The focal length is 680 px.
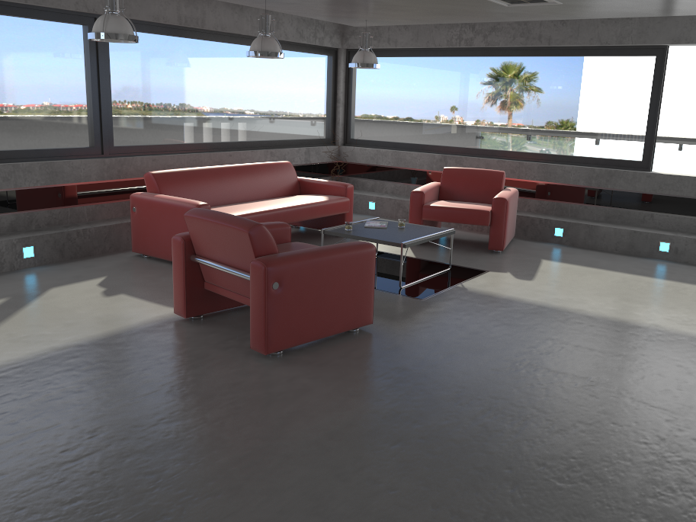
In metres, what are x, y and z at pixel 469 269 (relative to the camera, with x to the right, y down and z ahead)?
(1.28, 0.09, 7.11)

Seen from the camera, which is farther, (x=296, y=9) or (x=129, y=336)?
(x=296, y=9)

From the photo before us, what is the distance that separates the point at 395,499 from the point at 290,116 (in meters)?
7.81

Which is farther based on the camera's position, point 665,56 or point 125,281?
point 665,56

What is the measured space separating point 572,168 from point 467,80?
2.01m

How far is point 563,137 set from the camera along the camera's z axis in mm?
8902

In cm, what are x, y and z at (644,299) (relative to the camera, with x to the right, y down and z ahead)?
(273, 36, 617)

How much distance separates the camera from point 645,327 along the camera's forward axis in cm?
539

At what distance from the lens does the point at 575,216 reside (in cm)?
879

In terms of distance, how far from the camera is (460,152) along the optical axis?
32.0ft

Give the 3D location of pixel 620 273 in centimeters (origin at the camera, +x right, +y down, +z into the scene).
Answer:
(289, 14, 712)

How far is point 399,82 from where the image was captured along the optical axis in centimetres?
1022

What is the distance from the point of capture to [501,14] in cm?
720

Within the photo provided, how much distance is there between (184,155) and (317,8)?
241 cm

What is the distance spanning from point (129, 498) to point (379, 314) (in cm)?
292

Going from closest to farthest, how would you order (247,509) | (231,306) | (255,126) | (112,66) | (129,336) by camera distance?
(247,509) → (129,336) → (231,306) → (112,66) → (255,126)

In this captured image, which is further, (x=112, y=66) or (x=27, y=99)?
(x=112, y=66)

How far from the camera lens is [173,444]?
3.36m

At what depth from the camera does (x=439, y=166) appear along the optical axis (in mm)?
9845

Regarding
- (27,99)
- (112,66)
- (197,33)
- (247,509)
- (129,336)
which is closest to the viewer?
(247,509)

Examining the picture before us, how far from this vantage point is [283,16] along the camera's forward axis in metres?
9.32

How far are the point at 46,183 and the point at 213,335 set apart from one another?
3.21 metres

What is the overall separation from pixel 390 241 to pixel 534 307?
1419 mm
